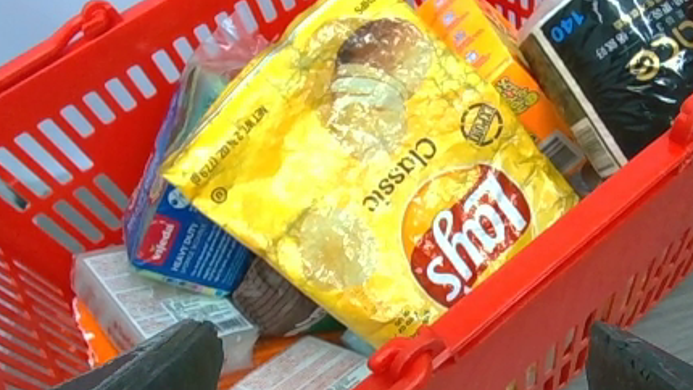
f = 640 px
> Are the parallel jaws to the left of the red basket at [18, 171]?
A: Yes
B: No
B
> Which side of the frame should the yellow crisp bag at [358, 155] be slid toward to align with the gripper?
A: left
B: right
B
